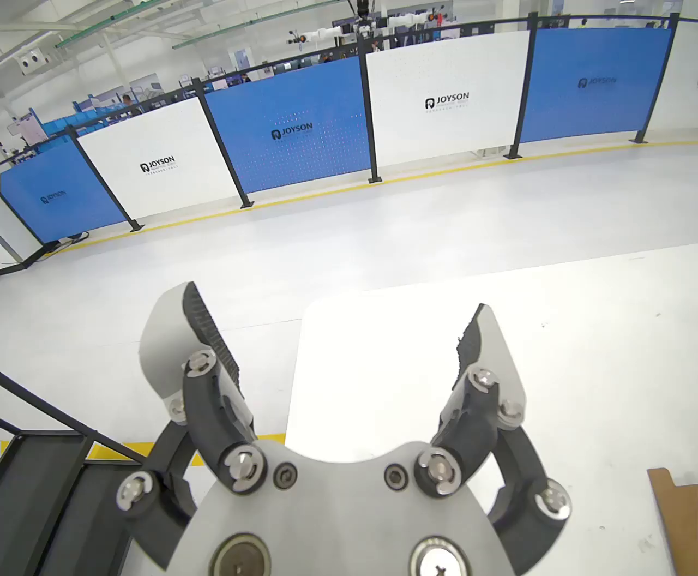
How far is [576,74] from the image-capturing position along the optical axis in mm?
2063

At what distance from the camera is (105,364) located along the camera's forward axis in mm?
1434

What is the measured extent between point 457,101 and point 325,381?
2.820 metres

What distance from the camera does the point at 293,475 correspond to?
0.195 feet

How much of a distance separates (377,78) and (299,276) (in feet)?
6.027

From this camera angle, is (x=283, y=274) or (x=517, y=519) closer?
(x=517, y=519)

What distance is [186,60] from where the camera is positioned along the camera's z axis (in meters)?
3.607

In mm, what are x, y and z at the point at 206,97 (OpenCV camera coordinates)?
(-1158, -1714, 2162)

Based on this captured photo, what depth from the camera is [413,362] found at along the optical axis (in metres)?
0.376

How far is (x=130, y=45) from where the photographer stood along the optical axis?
345.8 centimetres

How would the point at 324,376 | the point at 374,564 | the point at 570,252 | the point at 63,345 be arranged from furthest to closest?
the point at 63,345 > the point at 570,252 > the point at 324,376 > the point at 374,564

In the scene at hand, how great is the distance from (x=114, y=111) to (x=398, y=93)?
2.646 meters

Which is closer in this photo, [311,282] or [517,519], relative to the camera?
[517,519]

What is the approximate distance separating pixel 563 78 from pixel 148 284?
12.904ft

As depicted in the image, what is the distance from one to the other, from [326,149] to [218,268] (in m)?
1.495

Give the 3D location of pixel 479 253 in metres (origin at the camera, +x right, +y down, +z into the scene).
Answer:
(0.842, -0.249, 1.561)

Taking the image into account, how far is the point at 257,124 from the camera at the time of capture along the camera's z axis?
7.543 feet

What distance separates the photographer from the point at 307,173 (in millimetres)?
2585

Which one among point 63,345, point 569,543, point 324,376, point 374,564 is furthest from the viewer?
point 63,345

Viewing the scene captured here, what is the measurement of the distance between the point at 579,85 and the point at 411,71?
1.580m

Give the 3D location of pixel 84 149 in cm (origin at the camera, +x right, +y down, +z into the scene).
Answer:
(-257.1, -146.5, 241.8)

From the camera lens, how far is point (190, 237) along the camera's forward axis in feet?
7.947

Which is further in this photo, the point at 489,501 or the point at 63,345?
the point at 63,345
